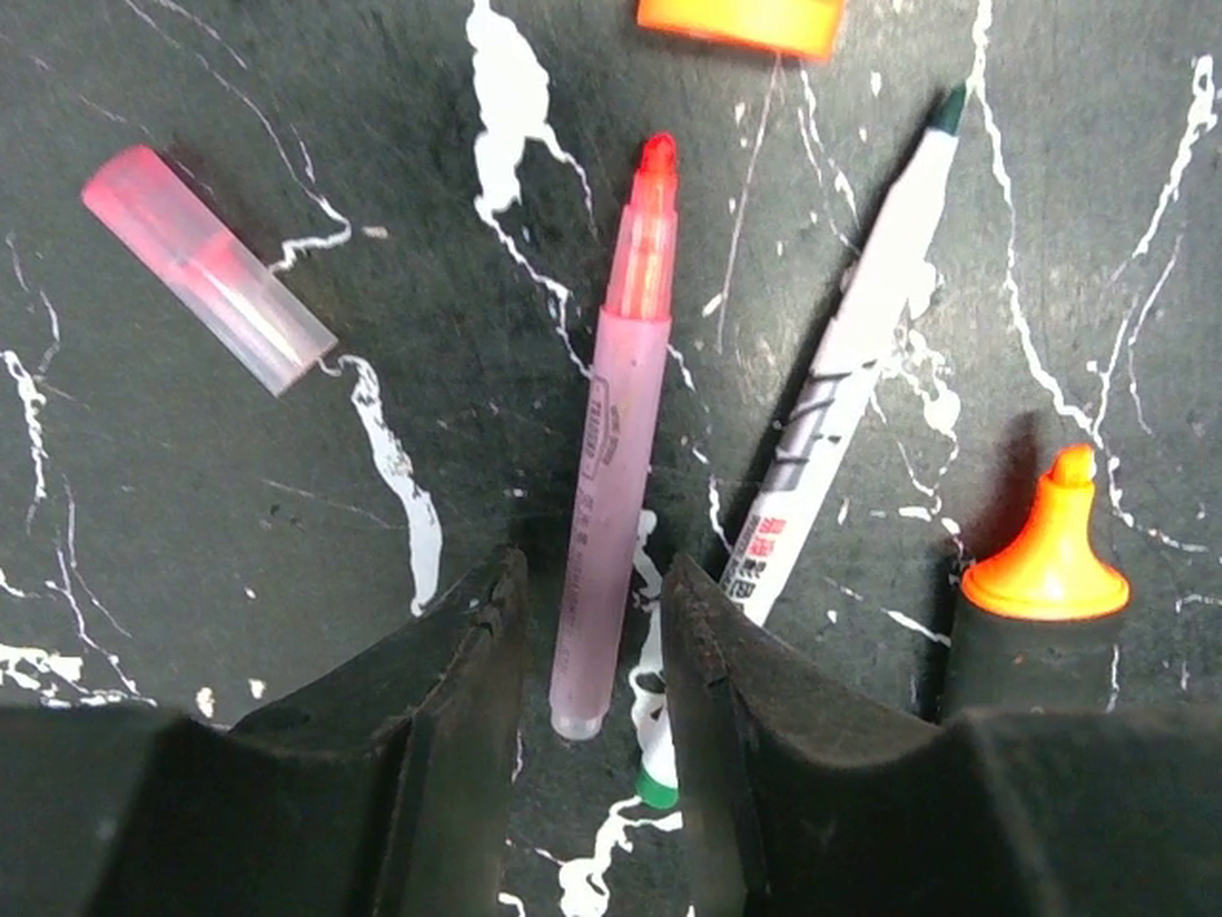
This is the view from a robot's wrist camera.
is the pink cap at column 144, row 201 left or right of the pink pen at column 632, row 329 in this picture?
Left.

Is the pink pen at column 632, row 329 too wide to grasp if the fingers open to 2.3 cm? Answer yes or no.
No.

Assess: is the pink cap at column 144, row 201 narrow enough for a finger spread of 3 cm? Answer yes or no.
Yes.

